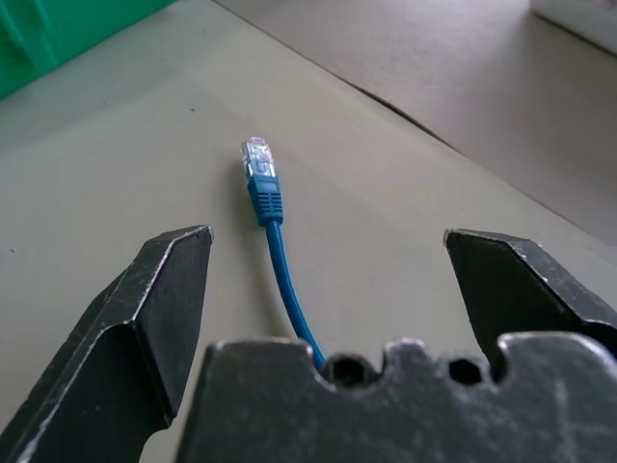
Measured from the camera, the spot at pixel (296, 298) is 15.3 cm away.
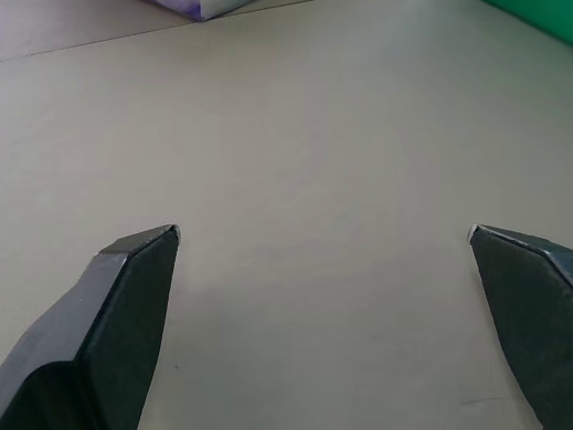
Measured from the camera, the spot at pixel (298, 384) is 8.8 cm away.
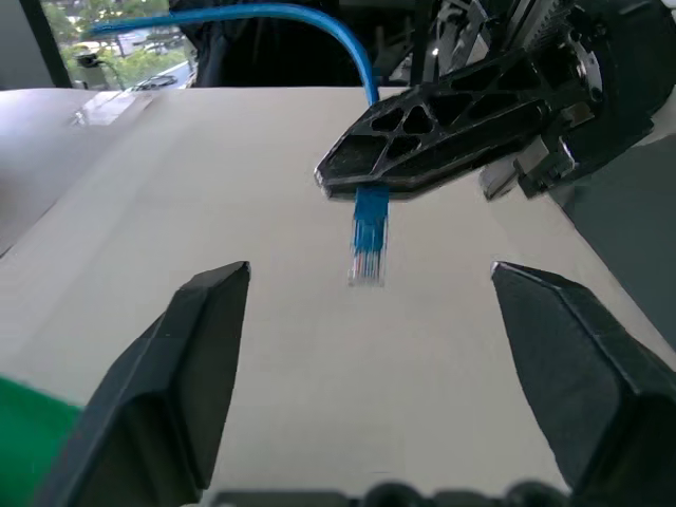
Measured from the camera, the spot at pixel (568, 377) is 7.1 cm away.
